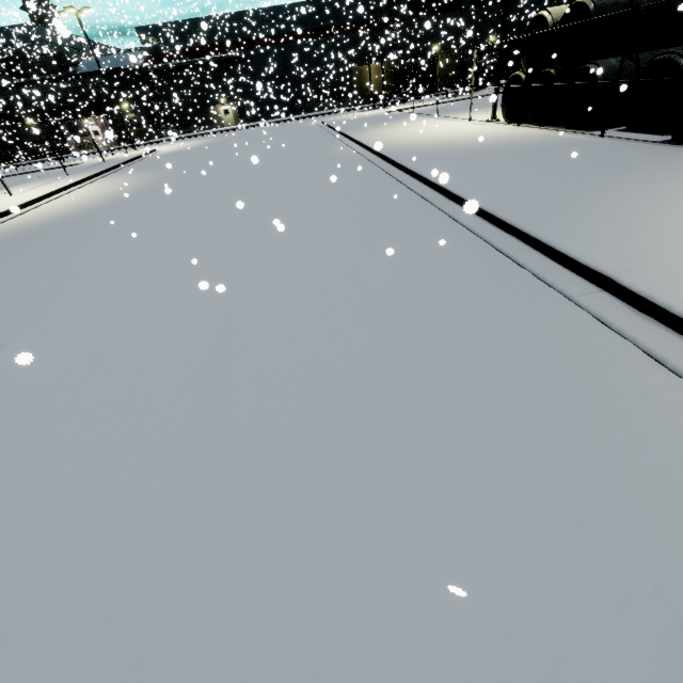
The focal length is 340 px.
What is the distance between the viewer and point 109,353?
464cm

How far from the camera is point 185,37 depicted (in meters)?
40.9

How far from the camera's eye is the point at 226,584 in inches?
87.4

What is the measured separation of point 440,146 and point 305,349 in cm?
1184

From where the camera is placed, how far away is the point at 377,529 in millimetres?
2355

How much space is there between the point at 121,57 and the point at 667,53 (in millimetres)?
62675

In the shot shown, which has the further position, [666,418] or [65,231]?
[65,231]

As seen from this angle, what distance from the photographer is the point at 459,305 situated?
14.6 ft

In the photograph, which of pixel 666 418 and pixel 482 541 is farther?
pixel 666 418

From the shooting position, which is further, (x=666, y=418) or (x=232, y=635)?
(x=666, y=418)

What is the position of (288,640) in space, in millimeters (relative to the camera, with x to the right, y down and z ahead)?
(-299, 1696, 1935)

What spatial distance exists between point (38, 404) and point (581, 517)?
537 centimetres

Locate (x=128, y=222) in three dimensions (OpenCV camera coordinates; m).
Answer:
(-6.63, -3.70, 10.63)

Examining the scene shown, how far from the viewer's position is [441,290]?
15.7ft

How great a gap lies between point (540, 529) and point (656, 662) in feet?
2.29

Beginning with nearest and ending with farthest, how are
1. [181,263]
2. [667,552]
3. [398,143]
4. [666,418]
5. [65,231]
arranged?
1. [667,552]
2. [666,418]
3. [181,263]
4. [65,231]
5. [398,143]

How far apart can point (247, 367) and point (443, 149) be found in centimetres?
1161

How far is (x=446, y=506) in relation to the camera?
242 centimetres

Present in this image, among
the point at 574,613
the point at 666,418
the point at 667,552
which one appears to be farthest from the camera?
the point at 666,418

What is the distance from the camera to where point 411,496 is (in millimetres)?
2506

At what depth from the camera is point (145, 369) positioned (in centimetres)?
425

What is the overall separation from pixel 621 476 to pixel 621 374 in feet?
3.83

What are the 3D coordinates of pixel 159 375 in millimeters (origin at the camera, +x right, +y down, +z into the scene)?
(-2183, 403, 4098)
